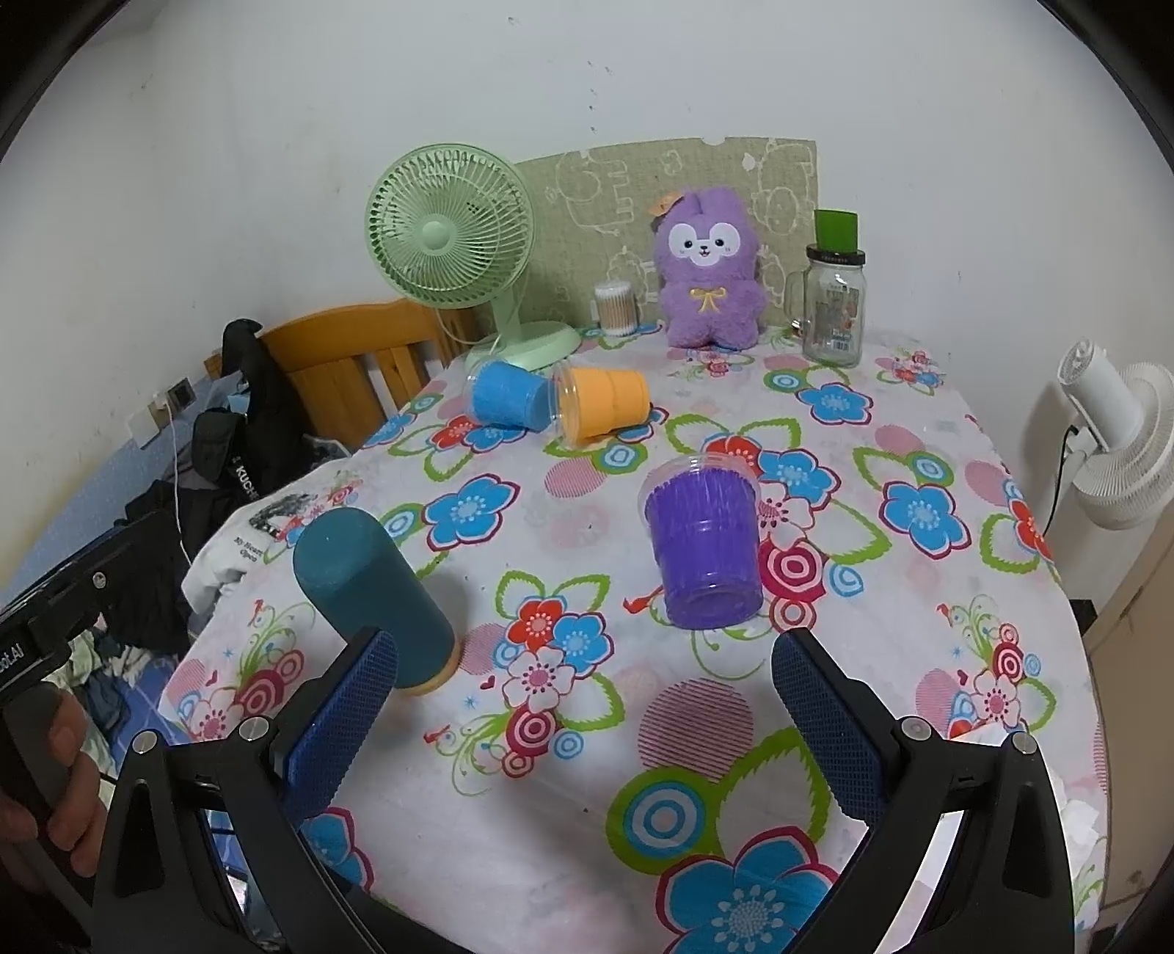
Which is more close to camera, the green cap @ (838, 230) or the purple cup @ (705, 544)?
purple cup
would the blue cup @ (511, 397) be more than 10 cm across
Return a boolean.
false
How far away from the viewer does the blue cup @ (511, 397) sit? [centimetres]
42.6
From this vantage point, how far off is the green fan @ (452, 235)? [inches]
16.8
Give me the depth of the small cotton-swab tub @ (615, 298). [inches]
23.4
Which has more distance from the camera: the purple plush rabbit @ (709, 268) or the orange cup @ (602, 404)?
purple plush rabbit
